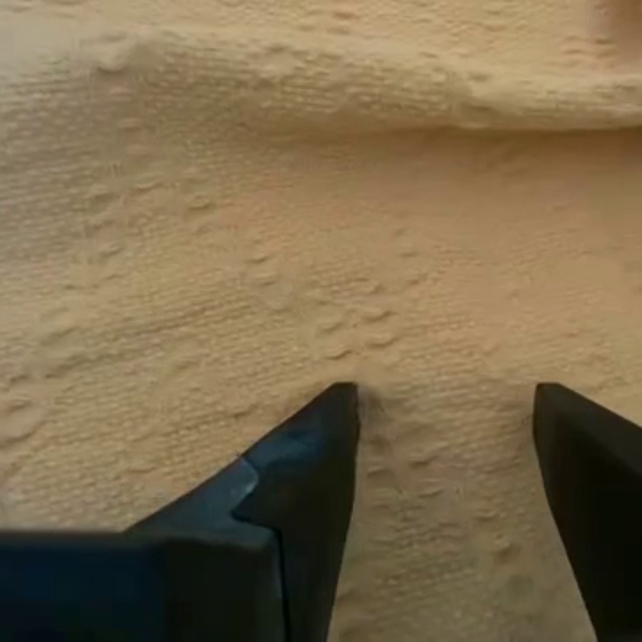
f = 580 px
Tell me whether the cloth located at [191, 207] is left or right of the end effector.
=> left
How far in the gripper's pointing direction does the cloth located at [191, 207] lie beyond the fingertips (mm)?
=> 22
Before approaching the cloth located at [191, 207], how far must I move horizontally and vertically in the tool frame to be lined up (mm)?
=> left by 51; up by 36
